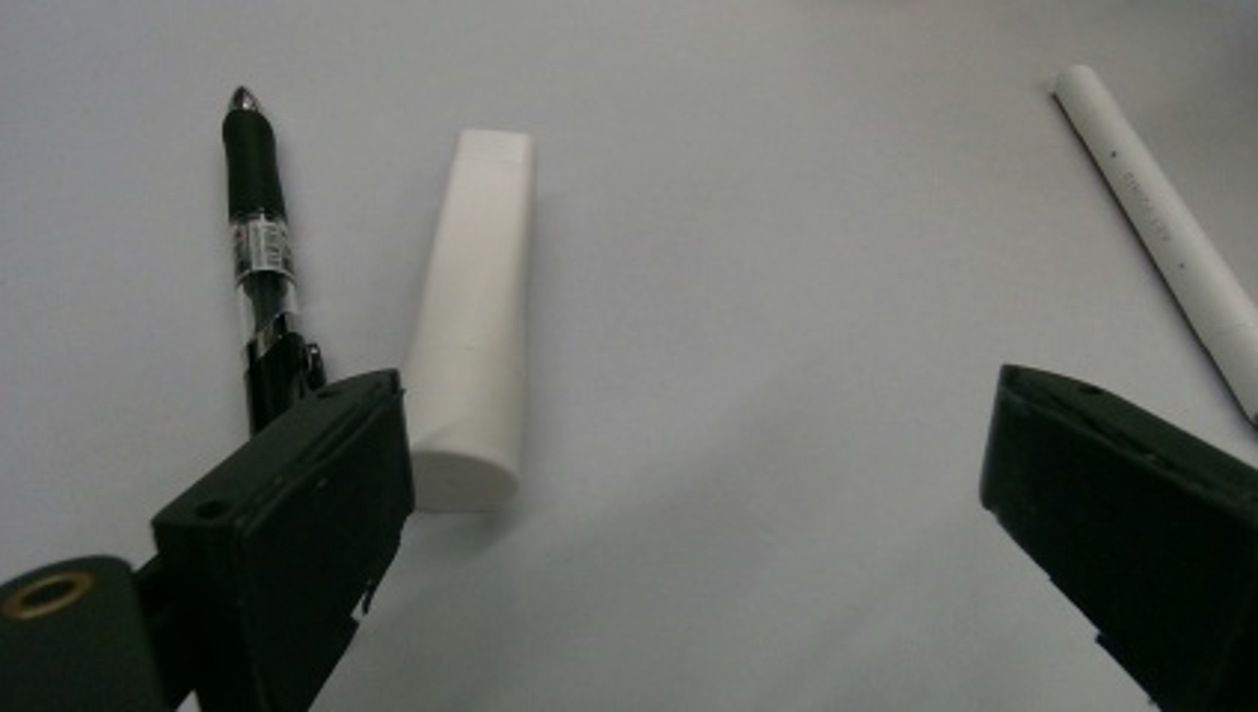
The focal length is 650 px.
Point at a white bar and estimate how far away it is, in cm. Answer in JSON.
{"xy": [473, 315], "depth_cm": 12.4}
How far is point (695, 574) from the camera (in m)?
0.12
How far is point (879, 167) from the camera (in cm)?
19.9
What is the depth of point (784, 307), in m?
0.16
